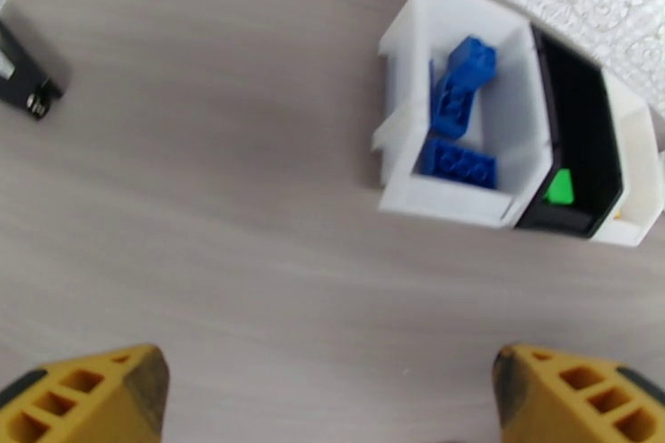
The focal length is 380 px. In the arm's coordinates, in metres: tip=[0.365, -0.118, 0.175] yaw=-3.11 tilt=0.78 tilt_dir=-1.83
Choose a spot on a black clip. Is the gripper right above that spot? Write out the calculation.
Black clip: at (28, 91)
Where the gripper would land: (260, 321)
Error right in the picture ~ -0.196 m
Error up in the picture ~ 0.150 m
Picture right, in the arm's axes = (cos(yaw), sin(yaw)) = (cos(-3.11), sin(-3.11)) = (-1.000, -0.032)
Picture up, in the arm's axes = (-sin(yaw), cos(yaw)) = (0.032, -1.000)
Move = error right * picture right + error up * picture up = -0.196 * (-1.000, -0.032) + 0.150 * (0.032, -1.000) = (0.201, -0.144) m
Goal = tip + move = (0.365, -0.118) + (0.201, -0.144) = (0.566, -0.262) m
Distance to move = sqrt(0.201**2 + (-0.144)**2) = 0.247 m
Lined up (within 0.02 m)? 0.247 >= 0.02, so no
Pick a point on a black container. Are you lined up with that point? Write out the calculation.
Black container: at (573, 85)
Where the gripper would land: (260, 321)
Error right in the picture ~ 0.315 m
Error up in the picture ~ 0.220 m
Picture right, in the arm's axes = (cos(yaw), sin(yaw)) = (cos(-3.11), sin(-3.11)) = (-1.000, -0.032)
Picture up, in the arm's axes = (-sin(yaw), cos(yaw)) = (0.032, -1.000)
Move = error right * picture right + error up * picture up = 0.315 * (-1.000, -0.032) + 0.220 * (0.032, -1.000) = (-0.308, -0.230) m
Goal = tip + move = (0.365, -0.118) + (-0.308, -0.230) = (0.057, -0.348) m
Distance to move = sqrt((-0.308)**2 + (-0.230)**2) = 0.384 m
Lined up (within 0.02 m)? 0.384 >= 0.02, so no
